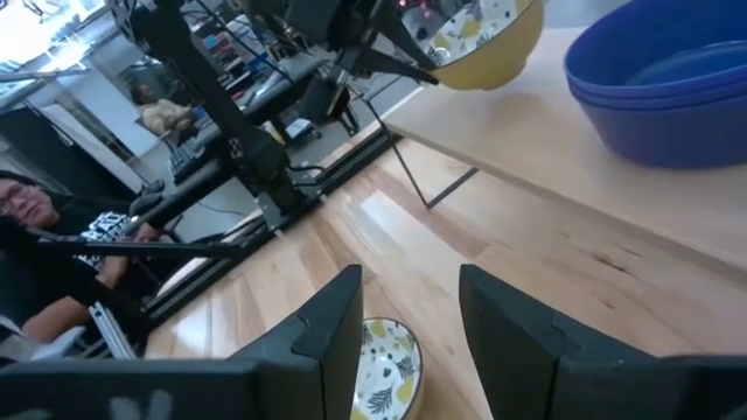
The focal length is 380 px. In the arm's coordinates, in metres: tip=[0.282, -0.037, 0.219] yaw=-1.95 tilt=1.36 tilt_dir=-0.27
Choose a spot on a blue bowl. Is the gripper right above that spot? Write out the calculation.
Blue bowl: pixel (662, 48)
Going straight down, the gripper lands: below the image
Gap right in the image ≈ 0.164 m
Gap up in the image ≈ 0.173 m
Image right, in the arm's axes = (cos(yaw), sin(yaw)) = (cos(-1.95), sin(-1.95)) = (-0.370, -0.929)
Image up, in the arm's axes = (-sin(yaw), cos(yaw)) = (0.929, -0.370)
Move = gap right × image right + gap up × image up = 0.164 × (-0.370, -0.929) + 0.173 × (0.929, -0.370) = (0.100, -0.216) m
Target = tip + move = (0.282, -0.037) + (0.100, -0.216) = (0.382, -0.253) m
Distance to move = √(0.100² + (-0.216)²) = 0.238 m
Lined up (within 0.02 m)? 0.238 ≥ 0.02, so no
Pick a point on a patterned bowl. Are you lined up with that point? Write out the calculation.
Patterned bowl: pixel (390, 366)
Going straight down, the gripper lands: below the image
Gap right in the image ≈ -0.110 m
Gap up in the image ≈ 0.133 m
Image right, in the arm's axes = (cos(yaw), sin(yaw)) = (cos(-1.95), sin(-1.95)) = (-0.370, -0.929)
Image up, in the arm's axes = (-sin(yaw), cos(yaw)) = (0.929, -0.370)
Move = gap right × image right + gap up × image up = -0.110 × (-0.370, -0.929) + 0.133 × (0.929, -0.370) = (0.164, 0.053) m
Target = tip + move = (0.282, -0.037) + (0.164, 0.053) = (0.446, 0.016) m
Distance to move = √(0.164² + 0.053²) = 0.172 m
Lined up (within 0.02 m)? 0.172 ≥ 0.02, so no
